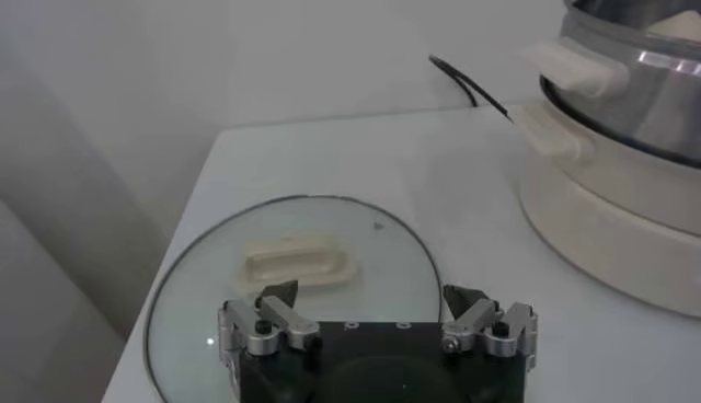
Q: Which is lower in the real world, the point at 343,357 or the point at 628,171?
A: The point at 628,171.
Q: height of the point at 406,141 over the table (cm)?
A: 0.0 cm.
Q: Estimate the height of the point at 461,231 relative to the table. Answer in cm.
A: 0.0 cm.
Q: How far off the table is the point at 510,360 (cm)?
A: 17.4 cm.
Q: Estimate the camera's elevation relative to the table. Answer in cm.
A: 29.8 cm.
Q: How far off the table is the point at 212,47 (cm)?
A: 13.1 cm.
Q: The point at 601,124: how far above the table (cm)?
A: 14.9 cm.
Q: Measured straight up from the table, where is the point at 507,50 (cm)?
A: 9.4 cm.
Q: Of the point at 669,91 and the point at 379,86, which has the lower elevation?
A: The point at 379,86.
